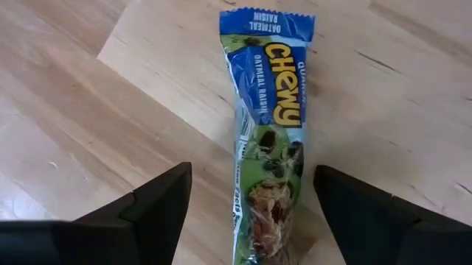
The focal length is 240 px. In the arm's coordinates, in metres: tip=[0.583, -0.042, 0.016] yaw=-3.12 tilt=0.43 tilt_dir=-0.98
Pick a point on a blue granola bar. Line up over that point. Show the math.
Blue granola bar: pixel (270, 140)
Where the gripper would land: (260, 176)
Error right in the picture ≈ 0.007 m
Error up in the picture ≈ 0.017 m
Picture right, in the arm's axes = (cos(yaw), sin(yaw)) = (cos(-3.12), sin(-3.12)) = (-1.000, -0.022)
Picture up, in the arm's axes = (-sin(yaw), cos(yaw)) = (0.022, -1.000)
Move = error right × picture right + error up × picture up = 0.007 × (-1.000, -0.022) + 0.017 × (0.022, -1.000) = (-0.007, -0.017) m
New position = tip + move = (0.583, -0.042) + (-0.007, -0.017) = (0.576, -0.059) m
Length of the move = √((-0.007)² + (-0.017)²) = 0.018 m
Lined up before the move (within 0.02 m)? 0.018 < 0.02, so yes
